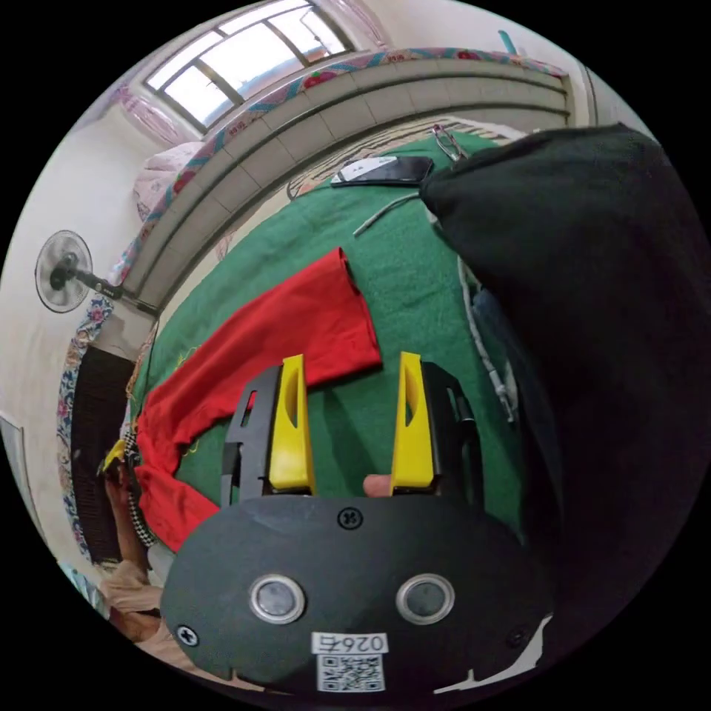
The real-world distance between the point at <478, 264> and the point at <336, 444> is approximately 19.0 centimetres.
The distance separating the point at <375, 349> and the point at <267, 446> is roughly 14.9 centimetres.
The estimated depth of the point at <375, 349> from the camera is 20.3 centimetres.
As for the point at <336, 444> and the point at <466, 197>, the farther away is the point at <336, 444>.
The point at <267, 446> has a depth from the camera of 6.9 centimetres.
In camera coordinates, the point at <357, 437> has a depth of 19.1 centimetres.
